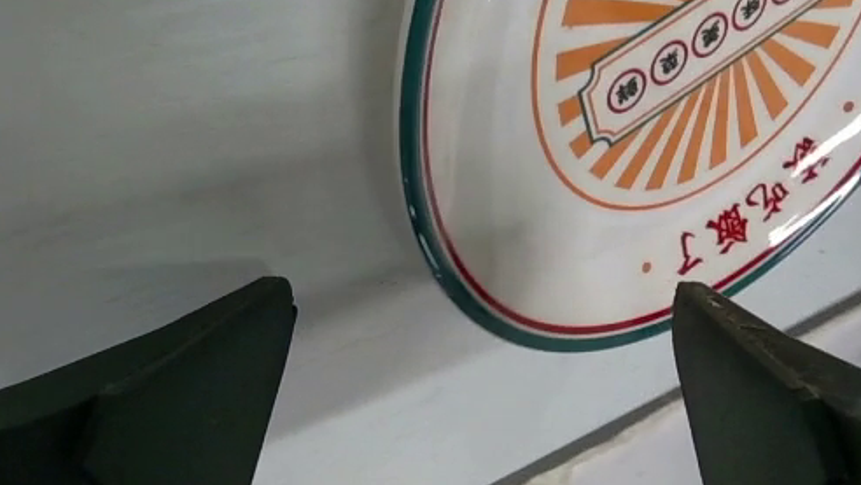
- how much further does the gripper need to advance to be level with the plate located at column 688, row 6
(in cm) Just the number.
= 7.5
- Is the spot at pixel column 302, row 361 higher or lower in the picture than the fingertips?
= lower
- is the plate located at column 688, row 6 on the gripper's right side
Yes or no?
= yes
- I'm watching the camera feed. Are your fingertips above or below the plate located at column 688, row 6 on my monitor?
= below
